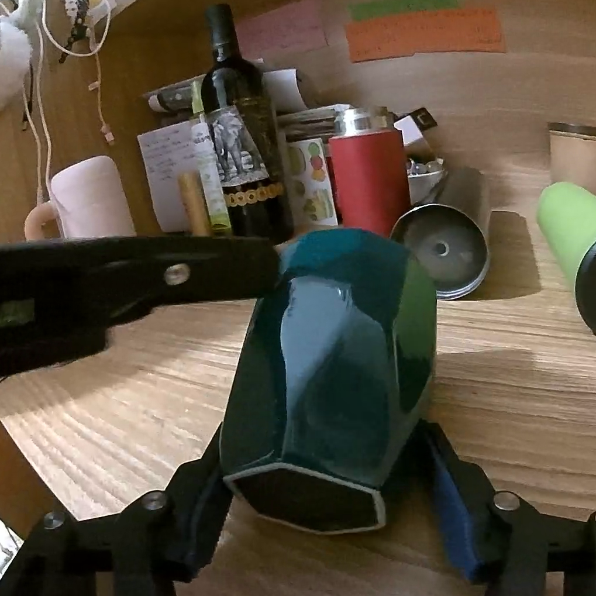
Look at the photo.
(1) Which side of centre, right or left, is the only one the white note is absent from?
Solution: right
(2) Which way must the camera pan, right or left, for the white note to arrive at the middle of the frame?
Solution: left
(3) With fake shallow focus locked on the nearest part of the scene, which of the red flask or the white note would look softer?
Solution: the white note
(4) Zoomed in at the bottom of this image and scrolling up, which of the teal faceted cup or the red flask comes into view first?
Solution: the teal faceted cup
